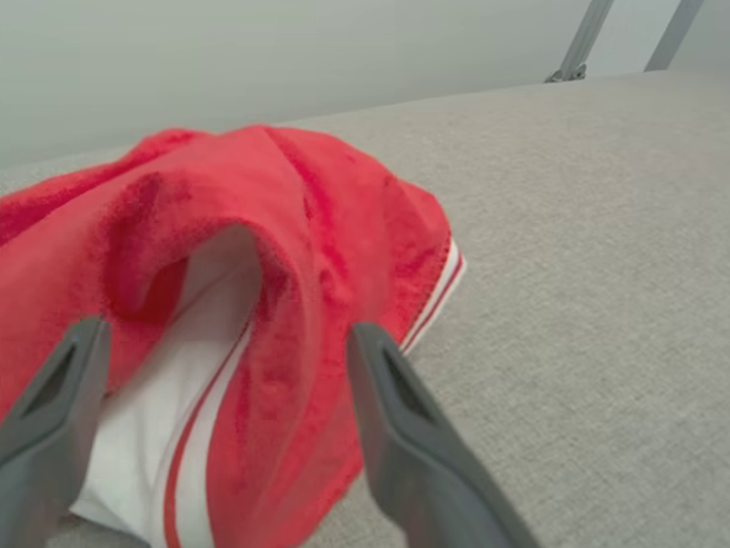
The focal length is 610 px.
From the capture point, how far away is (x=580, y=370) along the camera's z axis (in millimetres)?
267

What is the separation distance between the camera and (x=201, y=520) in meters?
0.141

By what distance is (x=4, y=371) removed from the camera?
5.49 inches

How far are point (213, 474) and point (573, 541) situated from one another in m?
0.126

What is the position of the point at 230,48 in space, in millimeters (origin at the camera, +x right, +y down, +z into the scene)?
(-145, -243, 643)

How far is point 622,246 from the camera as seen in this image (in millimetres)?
352

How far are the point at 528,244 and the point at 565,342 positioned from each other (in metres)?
0.073

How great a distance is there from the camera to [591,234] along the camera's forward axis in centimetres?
35.7

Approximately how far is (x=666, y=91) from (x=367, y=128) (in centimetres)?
33.8

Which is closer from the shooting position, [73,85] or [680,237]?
[680,237]

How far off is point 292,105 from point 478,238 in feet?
1.585

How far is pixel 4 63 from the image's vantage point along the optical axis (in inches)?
19.48

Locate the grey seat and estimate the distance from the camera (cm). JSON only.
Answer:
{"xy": [680, 360], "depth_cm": 28.7}

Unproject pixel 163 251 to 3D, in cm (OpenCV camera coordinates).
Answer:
(-4.6, -0.5, 13.1)

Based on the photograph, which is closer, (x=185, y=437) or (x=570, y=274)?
(x=185, y=437)

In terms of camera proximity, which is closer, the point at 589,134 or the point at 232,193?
the point at 232,193

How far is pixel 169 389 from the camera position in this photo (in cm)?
14.8

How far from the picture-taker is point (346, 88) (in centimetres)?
79.2
